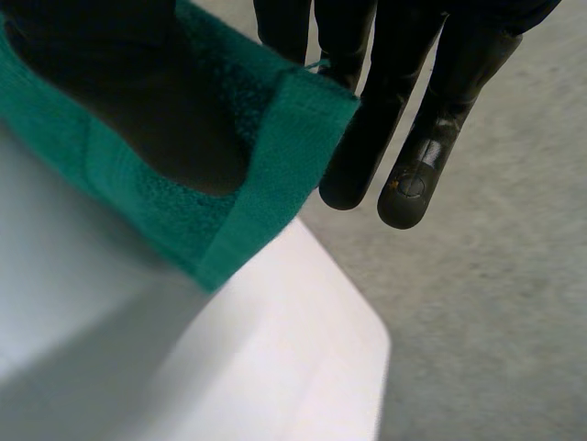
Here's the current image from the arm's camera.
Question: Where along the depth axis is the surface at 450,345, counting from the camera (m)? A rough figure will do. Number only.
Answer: 0.69

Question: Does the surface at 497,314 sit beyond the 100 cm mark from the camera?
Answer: No.

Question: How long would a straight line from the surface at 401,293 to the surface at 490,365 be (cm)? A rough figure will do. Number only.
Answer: 21

